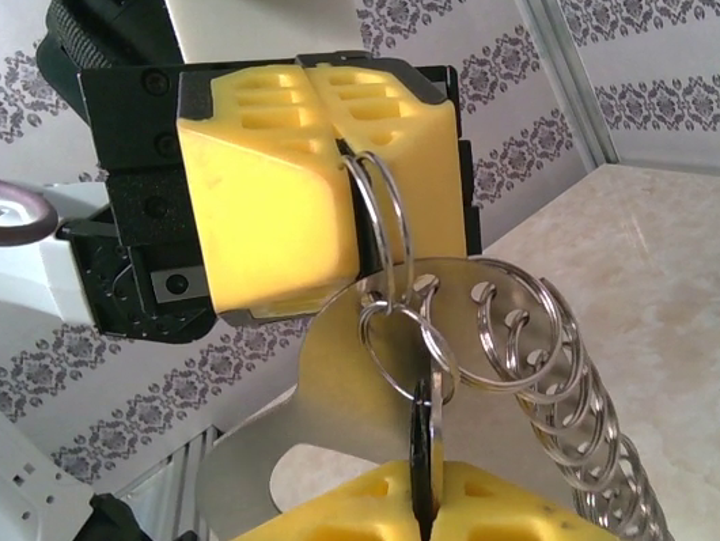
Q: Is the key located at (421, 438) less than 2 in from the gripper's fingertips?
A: Yes.
